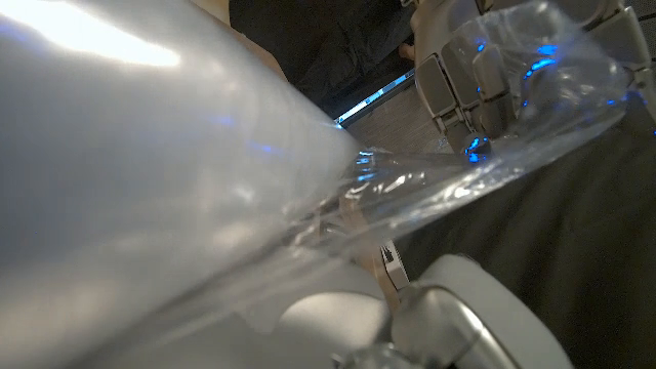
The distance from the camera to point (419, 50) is 20.3cm.
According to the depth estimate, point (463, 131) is 19.5cm from the camera.
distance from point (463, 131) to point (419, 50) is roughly 7.7cm
